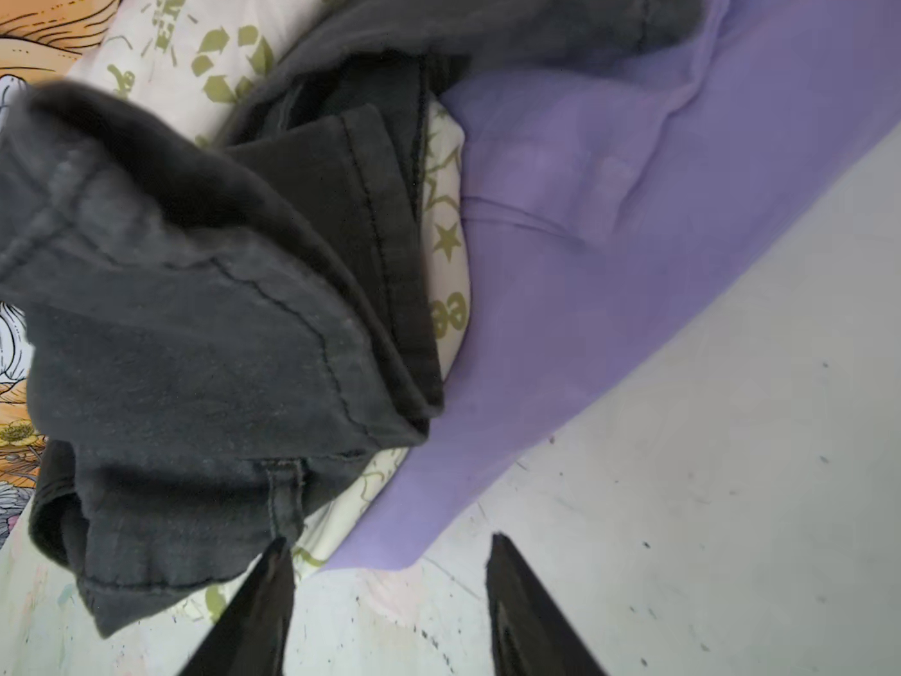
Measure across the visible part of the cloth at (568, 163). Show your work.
True size ≈ 10.3 cm
Edges: (490, 73), (698, 312)
Size in the image = √((698 - 490)² + (312 - 73)²) = 317 px
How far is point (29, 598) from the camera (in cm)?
52.5
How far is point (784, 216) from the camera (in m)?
0.120
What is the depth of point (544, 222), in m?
0.137
